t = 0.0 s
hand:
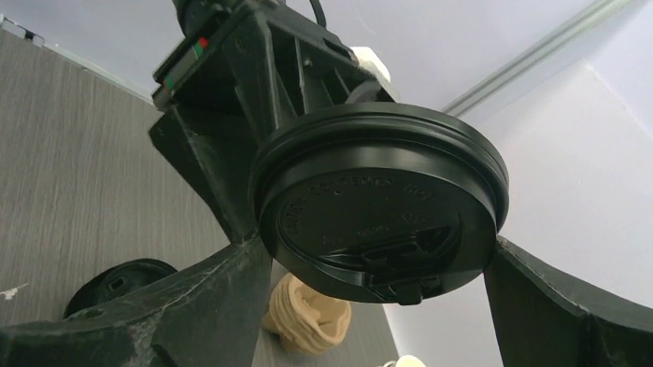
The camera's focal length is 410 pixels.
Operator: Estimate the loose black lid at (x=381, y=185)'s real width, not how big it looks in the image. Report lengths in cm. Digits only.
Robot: 8.0
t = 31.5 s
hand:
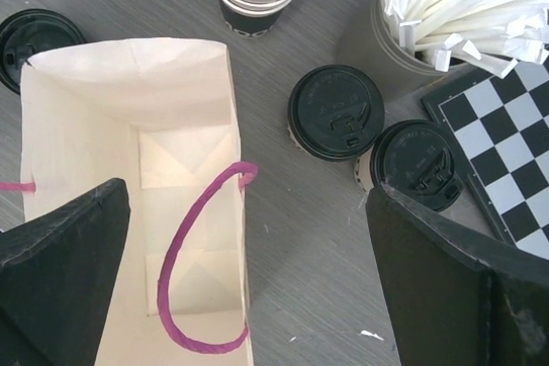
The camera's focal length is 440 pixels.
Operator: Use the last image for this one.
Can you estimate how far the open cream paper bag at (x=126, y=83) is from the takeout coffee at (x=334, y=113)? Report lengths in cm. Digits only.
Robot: 19.5
